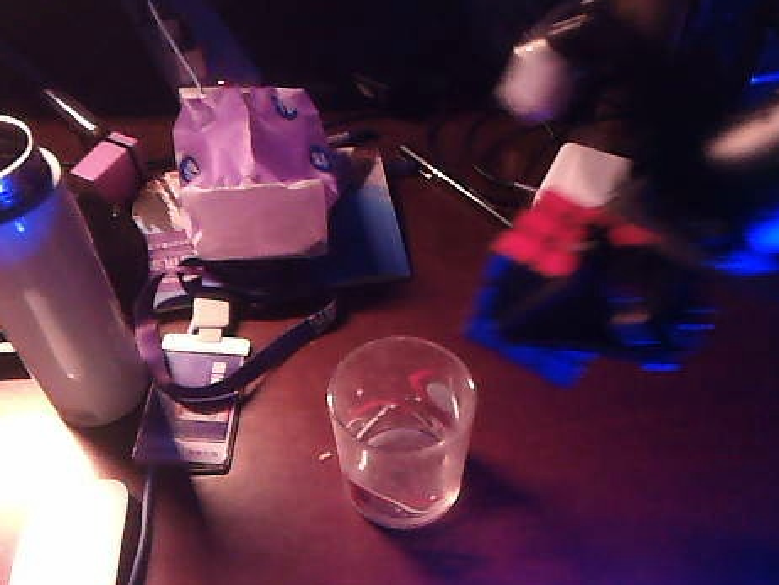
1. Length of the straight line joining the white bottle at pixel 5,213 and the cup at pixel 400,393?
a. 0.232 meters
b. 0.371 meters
a. 0.232 meters
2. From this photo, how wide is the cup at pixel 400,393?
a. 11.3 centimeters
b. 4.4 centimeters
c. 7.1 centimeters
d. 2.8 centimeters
c. 7.1 centimeters
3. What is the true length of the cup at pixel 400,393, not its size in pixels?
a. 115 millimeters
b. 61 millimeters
a. 115 millimeters
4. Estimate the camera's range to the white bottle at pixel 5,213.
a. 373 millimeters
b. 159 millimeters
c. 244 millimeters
a. 373 millimeters
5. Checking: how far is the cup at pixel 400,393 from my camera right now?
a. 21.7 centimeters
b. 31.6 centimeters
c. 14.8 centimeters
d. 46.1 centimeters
d. 46.1 centimeters
